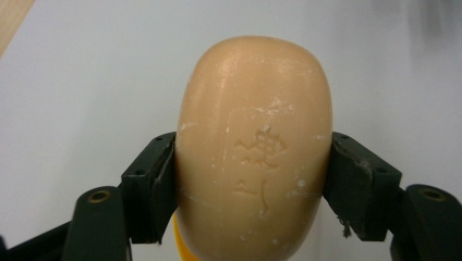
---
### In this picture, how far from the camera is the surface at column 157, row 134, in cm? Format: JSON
{"estimate_cm": 21.0}

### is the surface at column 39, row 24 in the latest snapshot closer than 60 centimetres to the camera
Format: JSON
{"estimate": true}

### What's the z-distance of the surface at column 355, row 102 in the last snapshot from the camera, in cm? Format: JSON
{"estimate_cm": 20.6}

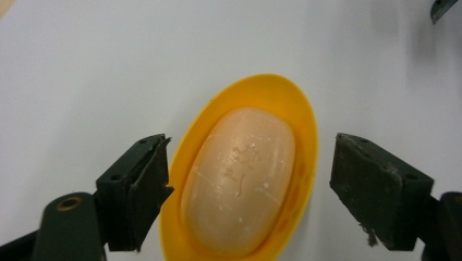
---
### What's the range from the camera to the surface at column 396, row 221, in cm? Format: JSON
{"estimate_cm": 6.5}

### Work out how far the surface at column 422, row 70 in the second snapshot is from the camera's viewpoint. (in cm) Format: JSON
{"estimate_cm": 23.3}

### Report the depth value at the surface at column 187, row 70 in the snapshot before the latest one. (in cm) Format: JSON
{"estimate_cm": 23.2}

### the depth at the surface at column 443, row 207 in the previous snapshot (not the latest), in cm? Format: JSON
{"estimate_cm": 5.8}

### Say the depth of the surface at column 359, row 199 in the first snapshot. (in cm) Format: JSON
{"estimate_cm": 7.2}

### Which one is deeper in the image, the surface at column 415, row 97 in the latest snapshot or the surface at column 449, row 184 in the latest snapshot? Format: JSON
{"estimate": "surface at column 415, row 97 in the latest snapshot"}

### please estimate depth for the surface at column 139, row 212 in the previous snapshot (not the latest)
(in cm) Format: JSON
{"estimate_cm": 6.9}

